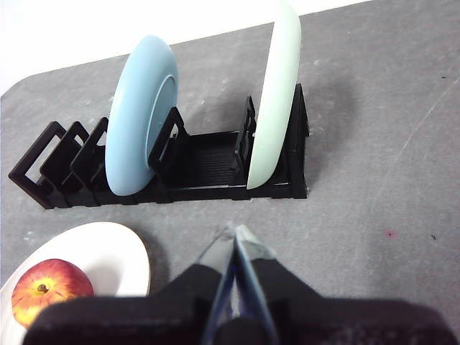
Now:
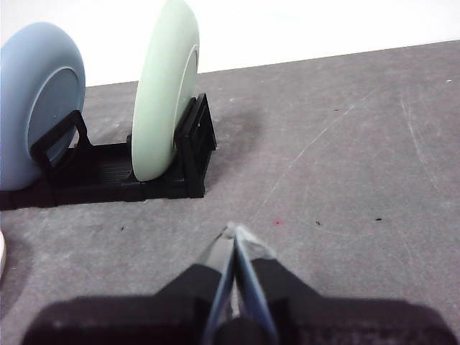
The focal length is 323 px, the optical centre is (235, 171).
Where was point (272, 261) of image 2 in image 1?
on the gripper
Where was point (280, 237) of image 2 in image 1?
[394, 252]
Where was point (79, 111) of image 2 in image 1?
[176, 107]
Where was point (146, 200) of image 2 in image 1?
[252, 199]
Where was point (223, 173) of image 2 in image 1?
[323, 168]
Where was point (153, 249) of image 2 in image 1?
hidden
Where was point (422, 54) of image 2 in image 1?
out of view
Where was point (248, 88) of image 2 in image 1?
[333, 44]
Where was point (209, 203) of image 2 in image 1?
[314, 206]
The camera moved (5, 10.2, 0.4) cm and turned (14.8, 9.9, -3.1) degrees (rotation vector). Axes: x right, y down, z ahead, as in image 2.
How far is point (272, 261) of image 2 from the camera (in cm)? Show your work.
Same point in image 1: it moves with the camera, so can't triangulate
Depth ≈ 9.9 cm
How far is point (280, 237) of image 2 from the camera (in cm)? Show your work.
Same point in image 1: (394, 252)
Lens distortion: small
Corrected for the turn = (394, 252) rotated by (-14.8, -9.9, 3.1) degrees = (335, 347)
Disparity in y = 347 - 237 = 110 px
Pixels from centre = 347 - 171 = 176 px
Depth = (focal length * move down - pixels from centre * move ahead) / disparity = (323 * 10.2 - 176 * 0.4) / 110 = (3294.6 - 70.4) / 110 = 3224.2 / 110 = 29.3 cm
